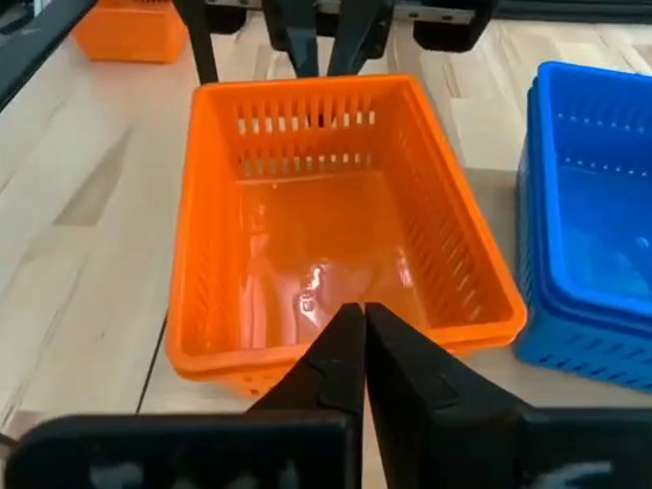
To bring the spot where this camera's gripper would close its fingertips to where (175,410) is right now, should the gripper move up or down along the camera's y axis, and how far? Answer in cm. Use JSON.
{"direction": "down", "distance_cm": 6.4}

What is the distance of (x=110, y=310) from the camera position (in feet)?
0.859

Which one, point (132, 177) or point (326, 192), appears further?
point (132, 177)

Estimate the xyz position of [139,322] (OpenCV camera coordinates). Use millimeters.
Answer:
(-109, 46, 257)

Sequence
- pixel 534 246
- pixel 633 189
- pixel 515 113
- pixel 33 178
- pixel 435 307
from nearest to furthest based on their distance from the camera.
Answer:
1. pixel 534 246
2. pixel 435 307
3. pixel 633 189
4. pixel 33 178
5. pixel 515 113

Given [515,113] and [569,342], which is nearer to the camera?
[569,342]

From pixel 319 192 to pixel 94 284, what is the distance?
15.1cm

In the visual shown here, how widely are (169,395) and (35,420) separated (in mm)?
67

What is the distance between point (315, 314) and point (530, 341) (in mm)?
101

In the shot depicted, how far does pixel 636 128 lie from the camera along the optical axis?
241 mm

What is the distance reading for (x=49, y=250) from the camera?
0.951 ft

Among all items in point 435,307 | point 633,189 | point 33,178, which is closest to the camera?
point 435,307

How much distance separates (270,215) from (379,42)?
0.115m

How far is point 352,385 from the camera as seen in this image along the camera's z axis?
65mm

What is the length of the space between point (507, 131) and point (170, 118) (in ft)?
0.964

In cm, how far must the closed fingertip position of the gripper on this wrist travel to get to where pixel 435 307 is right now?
11.3

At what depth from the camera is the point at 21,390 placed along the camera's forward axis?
22.9 cm

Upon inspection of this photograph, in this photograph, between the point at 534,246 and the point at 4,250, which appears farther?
the point at 4,250

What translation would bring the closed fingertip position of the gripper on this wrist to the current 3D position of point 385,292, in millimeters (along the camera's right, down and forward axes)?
(20, 6, 121)

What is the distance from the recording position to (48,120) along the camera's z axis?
1.255 ft

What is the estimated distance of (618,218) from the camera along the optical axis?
9.54 inches

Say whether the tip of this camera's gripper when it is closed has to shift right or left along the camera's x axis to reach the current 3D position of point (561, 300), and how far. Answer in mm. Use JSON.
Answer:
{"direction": "right", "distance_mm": 65}

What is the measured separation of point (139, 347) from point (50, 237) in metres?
0.115

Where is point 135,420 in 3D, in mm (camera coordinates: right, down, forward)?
(-15, 14, 35)

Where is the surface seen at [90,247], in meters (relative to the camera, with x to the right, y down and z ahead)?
(-0.157, 0.002, 0.292)

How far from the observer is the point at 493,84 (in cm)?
43.4

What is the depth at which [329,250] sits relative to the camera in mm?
249
